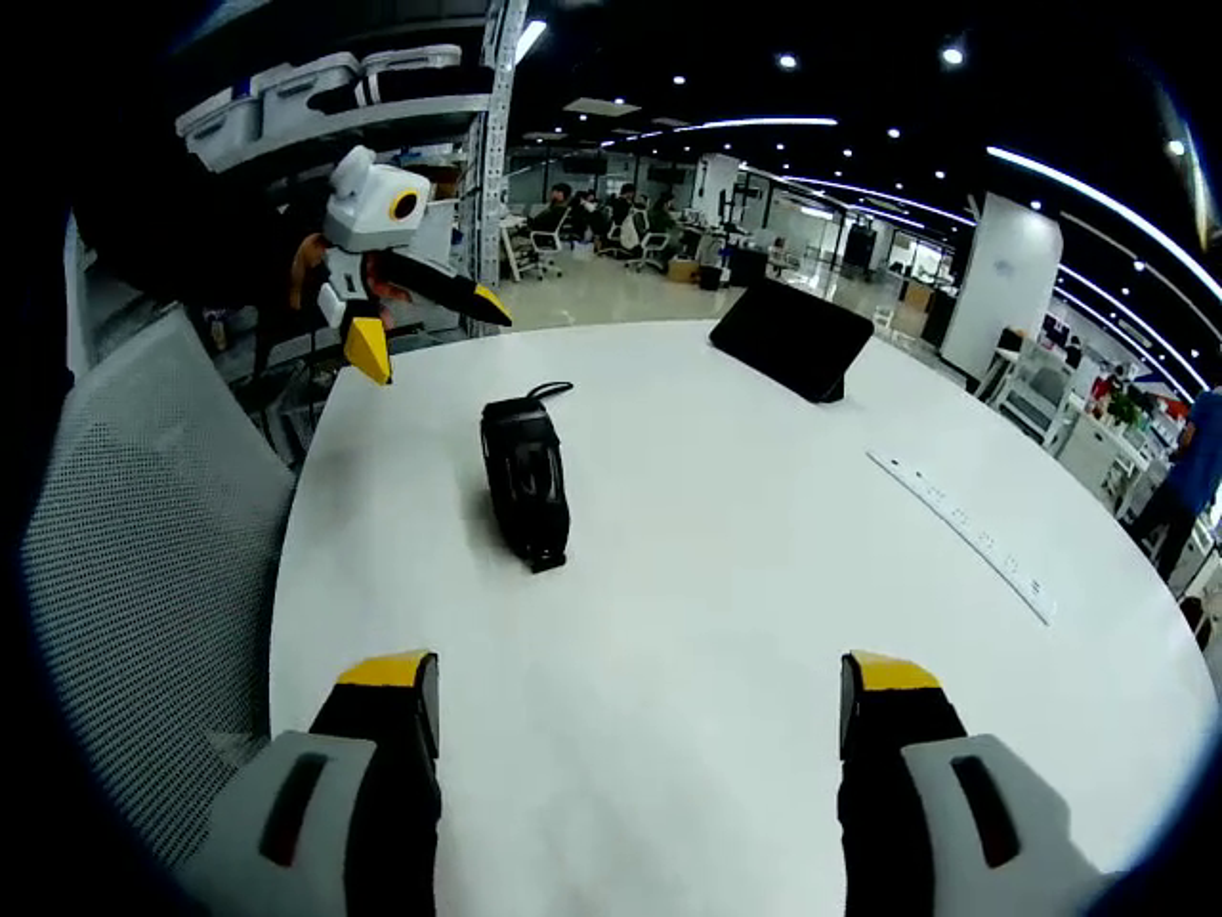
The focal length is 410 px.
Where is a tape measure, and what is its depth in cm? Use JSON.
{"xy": [526, 480], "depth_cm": 23.6}
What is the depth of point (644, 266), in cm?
474.3
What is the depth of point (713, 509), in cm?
31.5
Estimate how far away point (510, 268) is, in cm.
383.6
